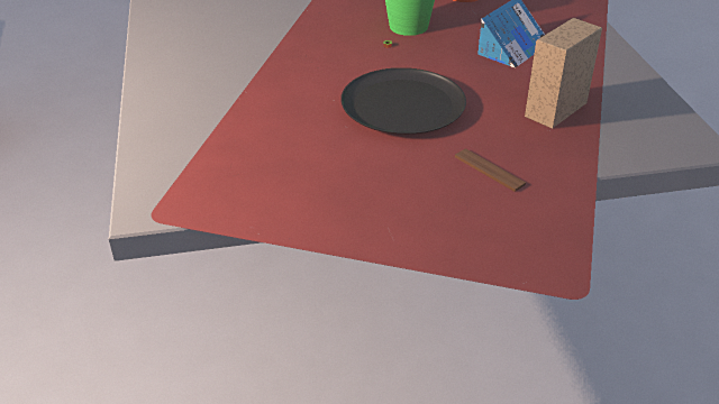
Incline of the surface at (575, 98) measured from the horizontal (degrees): 90
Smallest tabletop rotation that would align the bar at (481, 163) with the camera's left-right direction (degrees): 48
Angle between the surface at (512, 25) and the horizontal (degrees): 42
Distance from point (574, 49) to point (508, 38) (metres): 0.17
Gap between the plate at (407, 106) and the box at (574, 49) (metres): 0.06
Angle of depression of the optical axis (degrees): 39
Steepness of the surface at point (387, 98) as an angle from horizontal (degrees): 0
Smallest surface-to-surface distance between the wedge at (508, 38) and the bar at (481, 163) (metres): 0.19
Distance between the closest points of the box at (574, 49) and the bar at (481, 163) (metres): 0.09
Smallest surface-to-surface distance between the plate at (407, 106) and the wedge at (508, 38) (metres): 0.08
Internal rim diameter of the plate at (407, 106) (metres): 0.13
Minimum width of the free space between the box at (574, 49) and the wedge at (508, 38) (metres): 0.07
